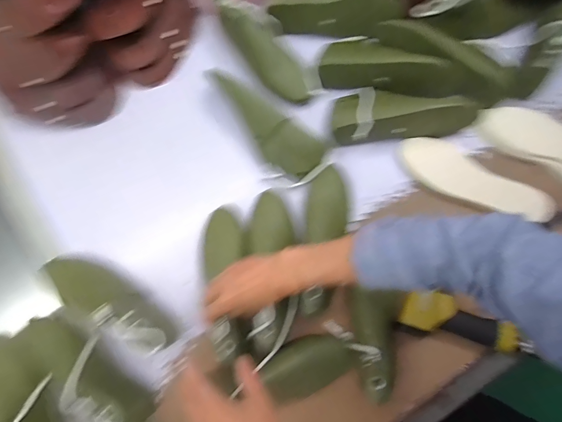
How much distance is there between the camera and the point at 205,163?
2.231 feet

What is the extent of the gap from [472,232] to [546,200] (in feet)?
1.161

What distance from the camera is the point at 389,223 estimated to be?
34.4 centimetres

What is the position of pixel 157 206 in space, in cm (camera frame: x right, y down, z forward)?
(-23.8, -0.9, 65.6)

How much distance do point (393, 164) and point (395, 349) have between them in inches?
12.20

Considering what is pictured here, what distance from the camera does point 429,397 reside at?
505 millimetres

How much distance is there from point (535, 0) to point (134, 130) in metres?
0.784

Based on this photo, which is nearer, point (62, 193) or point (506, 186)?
point (506, 186)

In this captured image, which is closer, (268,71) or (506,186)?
(506,186)

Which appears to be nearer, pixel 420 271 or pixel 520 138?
pixel 420 271

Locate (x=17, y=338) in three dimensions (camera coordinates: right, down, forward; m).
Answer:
(-0.432, 0.211, 0.569)

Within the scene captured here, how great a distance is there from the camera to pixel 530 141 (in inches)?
21.46

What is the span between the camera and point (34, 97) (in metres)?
0.618

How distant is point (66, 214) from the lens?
24.33 inches

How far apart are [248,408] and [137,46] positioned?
2.081 feet

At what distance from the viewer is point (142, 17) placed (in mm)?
618

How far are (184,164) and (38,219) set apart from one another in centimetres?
27.4

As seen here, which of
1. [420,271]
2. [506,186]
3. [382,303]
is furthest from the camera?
[506,186]

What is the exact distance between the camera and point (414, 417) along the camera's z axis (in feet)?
1.660

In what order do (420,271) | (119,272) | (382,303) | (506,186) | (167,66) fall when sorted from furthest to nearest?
(167,66) > (119,272) > (506,186) > (382,303) > (420,271)

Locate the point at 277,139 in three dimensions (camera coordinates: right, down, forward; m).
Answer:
(-0.004, -0.120, 0.559)

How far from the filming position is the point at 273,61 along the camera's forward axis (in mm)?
616

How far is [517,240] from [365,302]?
0.261 meters
